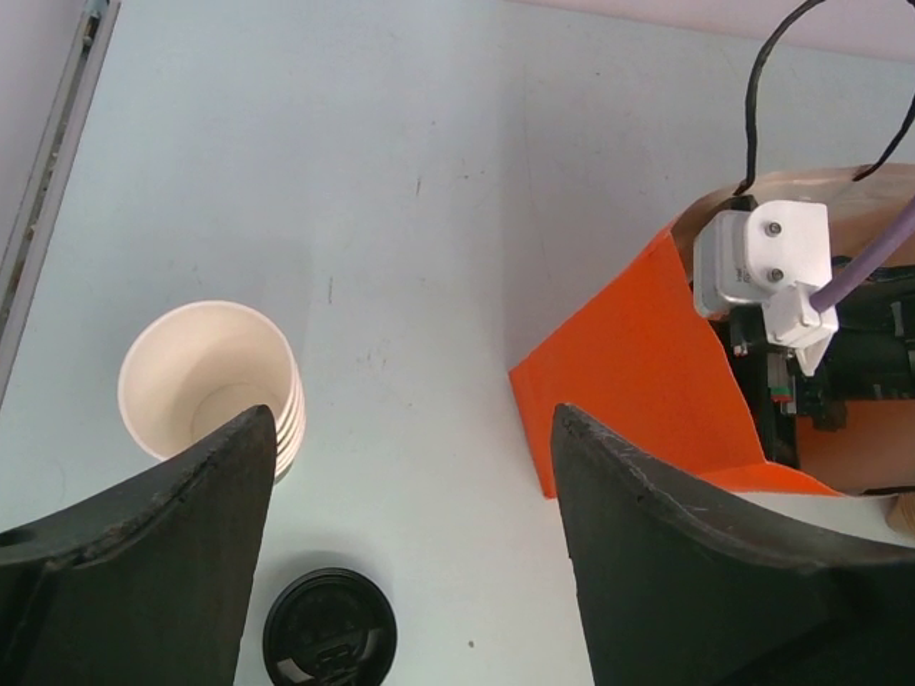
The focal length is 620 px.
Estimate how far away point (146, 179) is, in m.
0.558
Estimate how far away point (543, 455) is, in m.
0.488
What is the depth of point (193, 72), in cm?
60.6
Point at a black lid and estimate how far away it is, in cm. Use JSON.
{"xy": [329, 625], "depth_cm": 43.6}
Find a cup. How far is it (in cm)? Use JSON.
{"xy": [208, 365], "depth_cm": 37.4}
